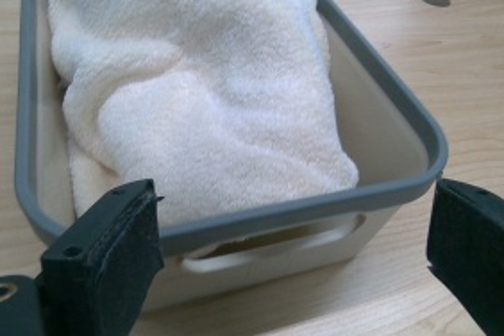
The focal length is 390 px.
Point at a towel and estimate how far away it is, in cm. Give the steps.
Location: (192, 56)
Endpoints: (63, 103), (328, 63)
Size in the image = √((328 - 63)² + (103 - 63)²) = 268 px
True size ≈ 14.1 cm
Distance from the camera = focal length × true size / size in the image = 390 × 14.1 / 268 = 20.5 cm
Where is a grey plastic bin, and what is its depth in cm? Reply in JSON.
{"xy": [238, 261], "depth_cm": 17.7}
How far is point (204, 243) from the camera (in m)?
0.147
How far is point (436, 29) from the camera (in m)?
0.469
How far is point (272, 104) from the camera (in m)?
0.179
